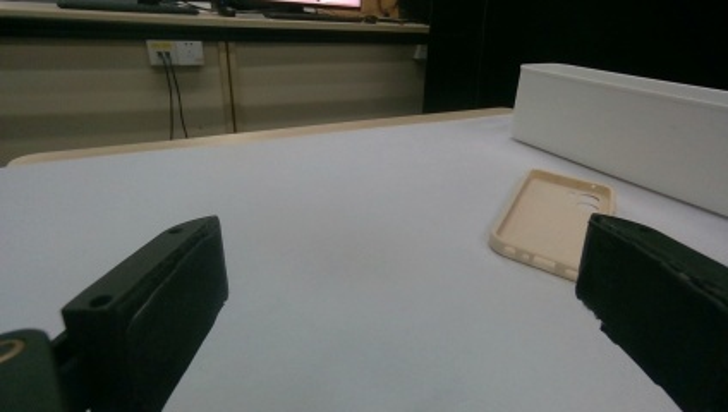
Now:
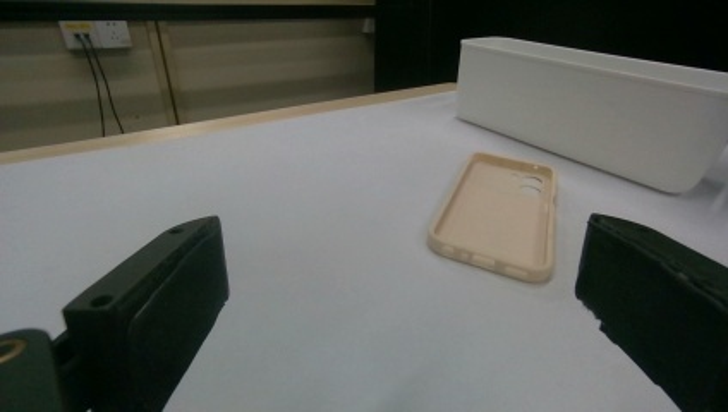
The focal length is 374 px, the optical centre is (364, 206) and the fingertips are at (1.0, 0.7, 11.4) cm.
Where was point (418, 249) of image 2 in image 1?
[479, 250]
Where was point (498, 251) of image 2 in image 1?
[558, 255]
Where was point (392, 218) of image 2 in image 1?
[453, 221]
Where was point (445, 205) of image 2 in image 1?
[505, 212]
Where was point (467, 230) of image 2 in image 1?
[528, 235]
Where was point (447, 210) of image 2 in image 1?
[507, 217]
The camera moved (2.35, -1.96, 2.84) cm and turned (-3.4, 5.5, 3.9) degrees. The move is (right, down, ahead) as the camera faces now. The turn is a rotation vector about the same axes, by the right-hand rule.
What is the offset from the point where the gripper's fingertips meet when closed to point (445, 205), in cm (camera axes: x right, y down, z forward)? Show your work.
Same point in image 1: (505, 212)
Lens distortion: small
Without the rotation = (505, 212) rotated by (3.4, -5.5, -3.9) degrees = (465, 182)
Parallax in y = 182 - 205 = -23 px
Pixels from centre = 182 - 206 = -24 px
Depth = (focal length × move down - pixels from centre × move ahead) / parallax = (374 × (-1.96) - (-24) × 2.84) / (-23) = (-733.04 - (-68.16)) / (-23) = -664.88 / (-23) = 28.9 cm
Right of the camera = (x - centre x) × depth / focal length = (445 - 364) × 28.9 / 374 = 6.3 cm
Down from the camera = (y - centre y) × depth / focal length = (205 - 206) × 28.9 / 374 = -0.1 cm
From the fingertips = (right, down, depth) - fingertips = (6.3, -0.1, 28.9) - (1.0, 0.7, 11.4) = (5.3, -0.8, 17.5) cm
Between the fingers? no
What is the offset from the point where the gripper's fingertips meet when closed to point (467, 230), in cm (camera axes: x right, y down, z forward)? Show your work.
Same point in image 1: (528, 235)
Lens distortion: small
Without the rotation = (528, 235) rotated by (3.4, -5.5, -3.9) degrees = (487, 203)
Parallax in y = 203 - 230 = -27 px
Pixels from centre = 203 - 206 = -3 px
Depth = (focal length × move down - pixels from centre × move ahead) / parallax = (374 × (-1.96) - (-3) × 2.84) / (-27) = (-733.04 - (-8.52)) / (-27) = -724.52 / (-27) = 26.8 cm
Right of the camera = (x - centre x) × depth / focal length = (467 - 364) × 26.8 / 374 = 7.4 cm
Down from the camera = (y - centre y) × depth / focal length = (230 - 206) × 26.8 / 374 = 1.7 cm
From the fingertips = (right, down, depth) - fingertips = (7.4, 1.7, 26.8) - (1.0, 0.7, 11.4) = (6.4, 1.0, 15.4) cm
Between the fingers? no
